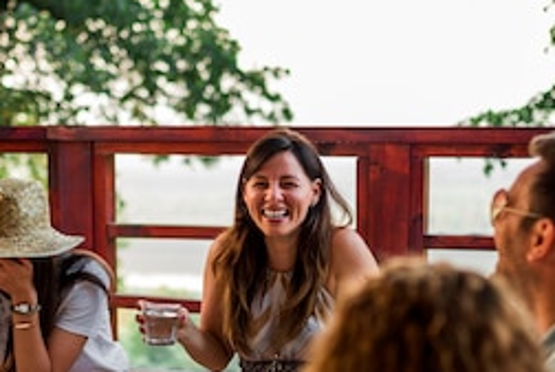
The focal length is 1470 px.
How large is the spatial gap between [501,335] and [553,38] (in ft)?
28.1

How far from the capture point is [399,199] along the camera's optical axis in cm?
457

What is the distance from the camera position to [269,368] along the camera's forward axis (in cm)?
356

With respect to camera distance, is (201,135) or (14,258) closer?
(14,258)

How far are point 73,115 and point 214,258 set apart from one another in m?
8.25

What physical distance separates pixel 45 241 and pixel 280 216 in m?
0.57

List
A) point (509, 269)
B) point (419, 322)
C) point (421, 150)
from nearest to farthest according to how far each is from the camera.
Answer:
point (419, 322) → point (509, 269) → point (421, 150)

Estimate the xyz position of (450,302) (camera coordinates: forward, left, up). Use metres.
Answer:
(1.58, -0.19, -0.13)

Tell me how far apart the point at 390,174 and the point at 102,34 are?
24.4ft

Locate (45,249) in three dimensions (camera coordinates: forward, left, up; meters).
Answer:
(3.49, 0.56, -0.15)

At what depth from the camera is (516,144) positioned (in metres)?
4.39

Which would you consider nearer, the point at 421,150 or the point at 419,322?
the point at 419,322

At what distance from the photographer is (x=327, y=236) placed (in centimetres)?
360

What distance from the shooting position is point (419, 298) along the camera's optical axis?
1.59 m

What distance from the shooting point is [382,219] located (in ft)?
15.1

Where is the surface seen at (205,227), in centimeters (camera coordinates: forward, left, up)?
(496, 24, -14)

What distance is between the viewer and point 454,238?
4.73 meters

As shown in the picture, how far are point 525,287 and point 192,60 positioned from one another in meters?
9.55

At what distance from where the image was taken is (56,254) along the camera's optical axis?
3495 mm

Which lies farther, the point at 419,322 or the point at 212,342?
the point at 212,342

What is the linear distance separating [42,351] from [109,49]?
8.45 meters

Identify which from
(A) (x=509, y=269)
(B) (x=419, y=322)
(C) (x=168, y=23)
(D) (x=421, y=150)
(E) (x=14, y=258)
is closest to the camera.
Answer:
(B) (x=419, y=322)

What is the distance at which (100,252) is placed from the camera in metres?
4.79
